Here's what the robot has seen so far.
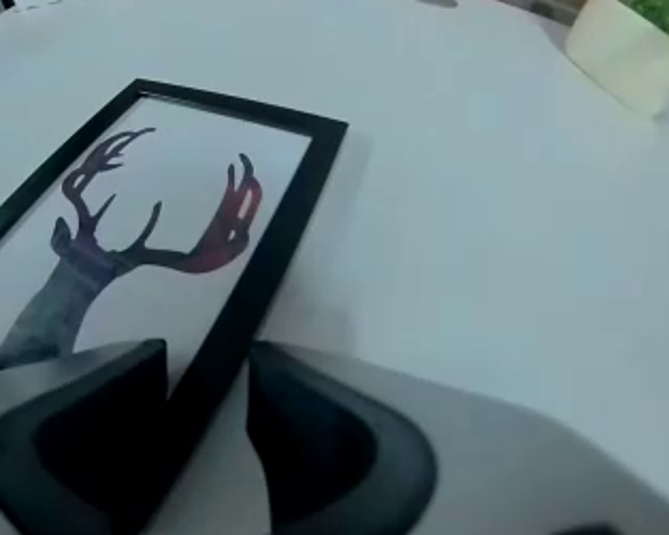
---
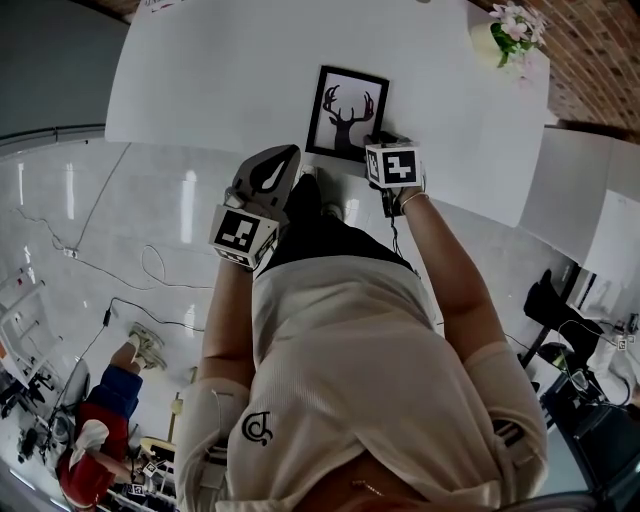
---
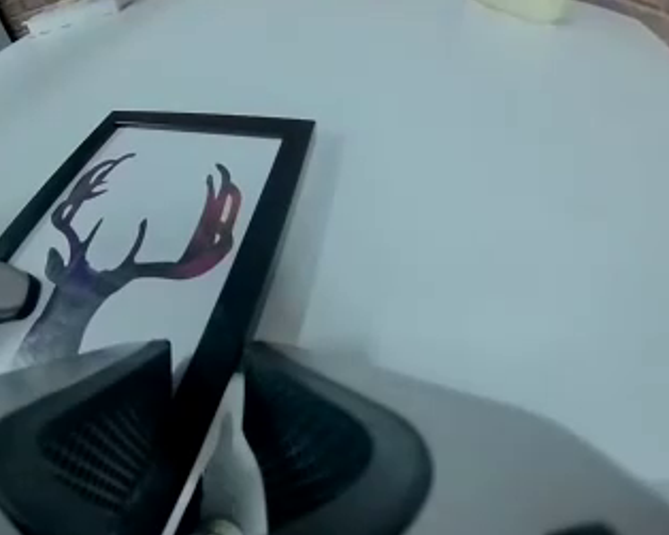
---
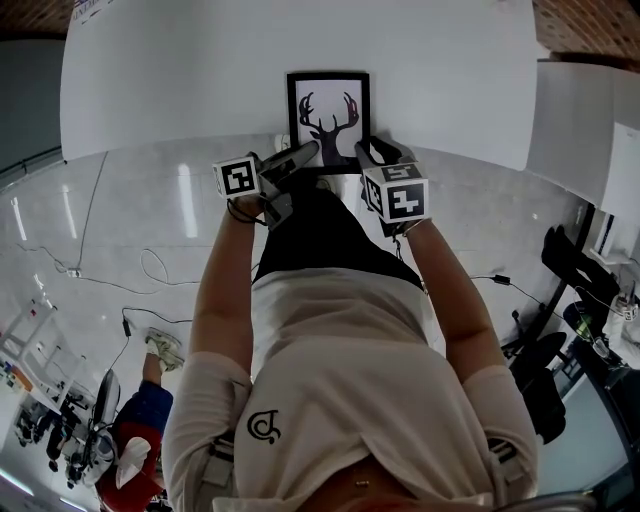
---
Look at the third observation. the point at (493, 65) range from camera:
253 mm.
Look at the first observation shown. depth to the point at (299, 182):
158 mm.
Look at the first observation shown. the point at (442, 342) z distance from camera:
149 mm.
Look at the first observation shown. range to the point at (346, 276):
154 mm.
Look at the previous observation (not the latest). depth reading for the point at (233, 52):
252 mm.
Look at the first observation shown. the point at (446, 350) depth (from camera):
148 mm.
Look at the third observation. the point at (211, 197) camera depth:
140 mm.
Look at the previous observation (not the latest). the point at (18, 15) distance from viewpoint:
459 mm.
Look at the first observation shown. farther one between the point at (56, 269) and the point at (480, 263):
The point at (480, 263).
